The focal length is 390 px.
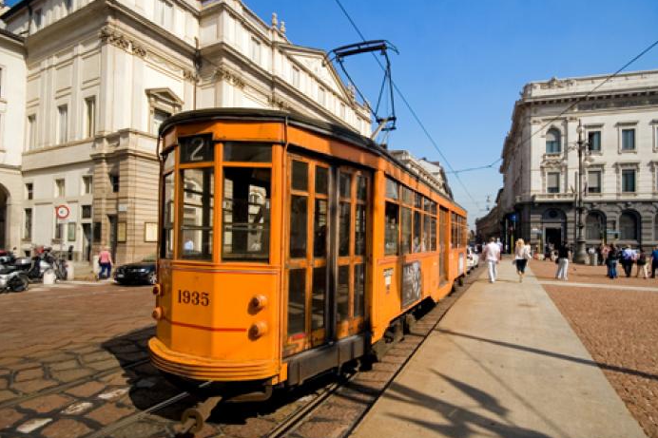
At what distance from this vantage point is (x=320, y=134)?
12.8 ft

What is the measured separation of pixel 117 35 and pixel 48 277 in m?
13.6

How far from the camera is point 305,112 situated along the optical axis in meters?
34.5

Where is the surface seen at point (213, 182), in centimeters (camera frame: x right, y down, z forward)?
(-100, -31, 349)

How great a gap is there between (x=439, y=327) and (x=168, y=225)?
5306 millimetres

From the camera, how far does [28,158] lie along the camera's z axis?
26.7 m

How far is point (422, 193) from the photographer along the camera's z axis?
686cm

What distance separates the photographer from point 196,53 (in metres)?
26.4

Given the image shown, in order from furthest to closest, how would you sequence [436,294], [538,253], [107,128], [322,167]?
[538,253]
[107,128]
[436,294]
[322,167]

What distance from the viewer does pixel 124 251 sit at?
21041 millimetres

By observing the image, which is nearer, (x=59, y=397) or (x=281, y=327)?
(x=281, y=327)

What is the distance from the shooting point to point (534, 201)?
41.1 meters

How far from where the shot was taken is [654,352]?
5.57 m

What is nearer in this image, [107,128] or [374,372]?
[374,372]

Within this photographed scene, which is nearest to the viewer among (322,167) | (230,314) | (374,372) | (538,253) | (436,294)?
(230,314)

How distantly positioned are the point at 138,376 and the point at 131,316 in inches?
170

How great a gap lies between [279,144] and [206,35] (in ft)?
88.0

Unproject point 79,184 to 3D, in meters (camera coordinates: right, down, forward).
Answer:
(-14.66, -1.99, 23.98)

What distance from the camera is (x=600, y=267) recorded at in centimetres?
2546

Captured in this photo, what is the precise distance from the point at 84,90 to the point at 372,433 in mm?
26432

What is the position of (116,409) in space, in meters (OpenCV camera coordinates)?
(-2.14, 1.92, 4.01)

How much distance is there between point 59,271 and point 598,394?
1938cm

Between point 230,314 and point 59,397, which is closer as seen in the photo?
point 230,314
